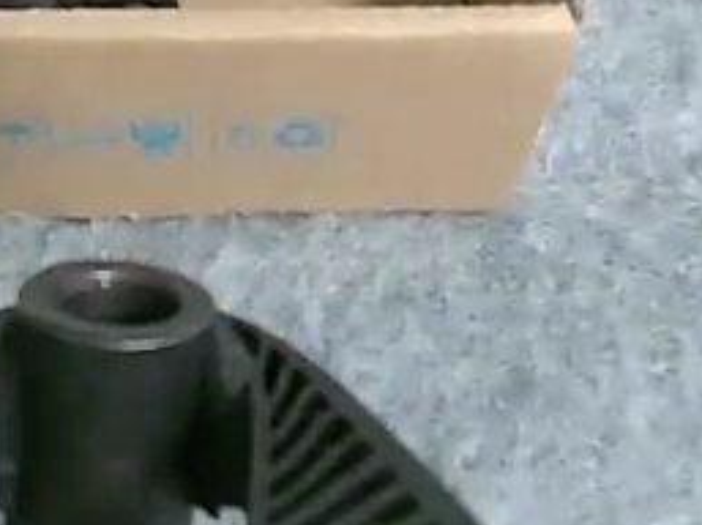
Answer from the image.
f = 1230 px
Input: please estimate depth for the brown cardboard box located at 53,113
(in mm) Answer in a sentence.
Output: The brown cardboard box located at 53,113 appears at a camera distance of 182 millimeters.
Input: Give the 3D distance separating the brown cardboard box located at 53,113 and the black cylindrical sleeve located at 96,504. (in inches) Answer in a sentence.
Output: The black cylindrical sleeve located at 96,504 lies at a distance from the brown cardboard box located at 53,113 of about 3.2 inches.
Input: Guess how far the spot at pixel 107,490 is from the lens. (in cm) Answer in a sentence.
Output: The spot at pixel 107,490 lies at roughly 11.8 centimeters from the camera.
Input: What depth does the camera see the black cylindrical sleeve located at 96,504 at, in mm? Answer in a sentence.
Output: The black cylindrical sleeve located at 96,504 has a depth from the camera of 118 millimeters.
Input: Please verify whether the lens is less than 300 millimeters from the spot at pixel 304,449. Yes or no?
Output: Yes
